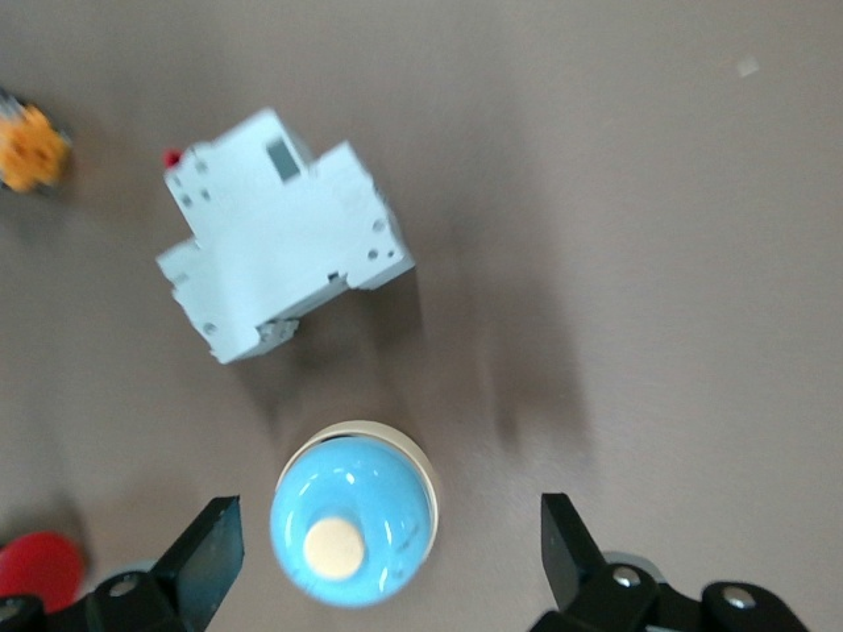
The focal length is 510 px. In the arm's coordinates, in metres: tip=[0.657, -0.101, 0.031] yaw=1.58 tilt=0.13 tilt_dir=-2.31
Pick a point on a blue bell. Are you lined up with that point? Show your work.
Blue bell: pixel (351, 529)
Spot straight below the gripper: (394, 494)
Offset right in the picture: about -0.013 m
Offset up in the picture: about -0.009 m
Picture right, in the arm's axes = (cos(yaw), sin(yaw)) = (cos(1.58), sin(1.58)) = (-0.009, 1.000)
Picture up, in the arm's axes = (-sin(yaw), cos(yaw)) = (-1.000, -0.009)
Move = offset right * picture right + offset up * picture up = -0.013 * (-0.009, 1.000) + (-0.009) * (-1.000, -0.009) = (0.009, -0.013) m
New position = tip + move = (0.657, -0.101) + (0.009, -0.013) = (0.666, -0.114) m
Length of the move = sqrt(0.009^2 + (-0.013)^2) = 0.016 m
Lined up (within 0.02 m)? 0.016 < 0.02, so yes
